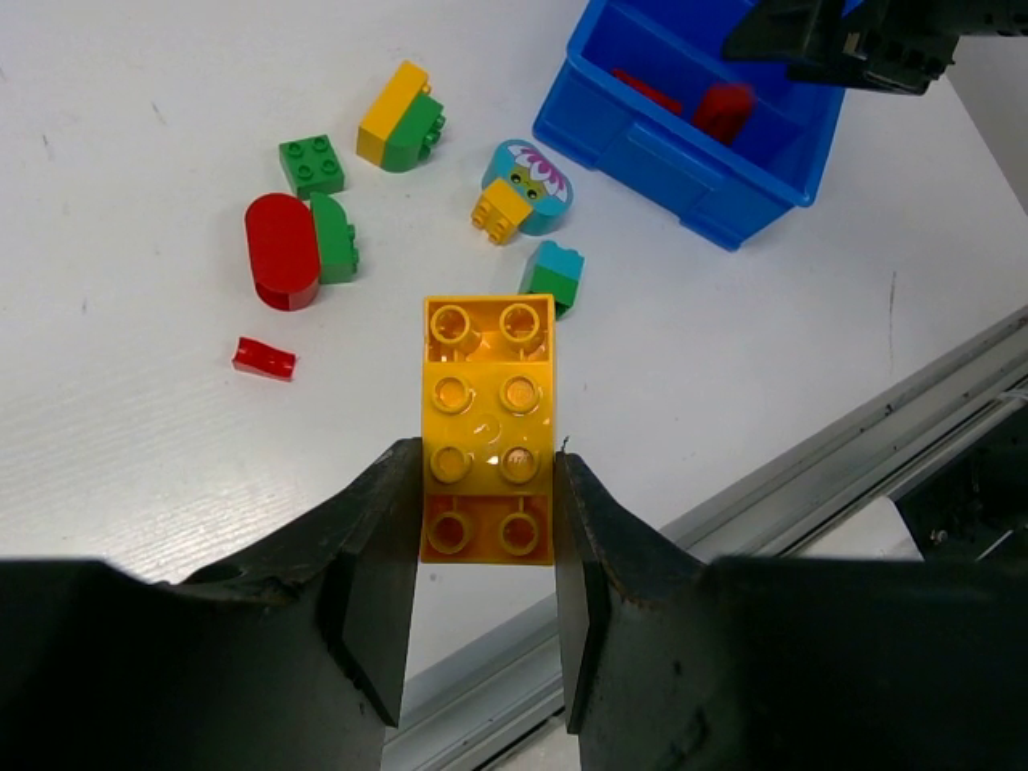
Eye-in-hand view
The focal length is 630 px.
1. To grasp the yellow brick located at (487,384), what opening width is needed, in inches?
Maybe 1.2 inches.
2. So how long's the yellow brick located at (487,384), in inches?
Probably 2.4 inches.
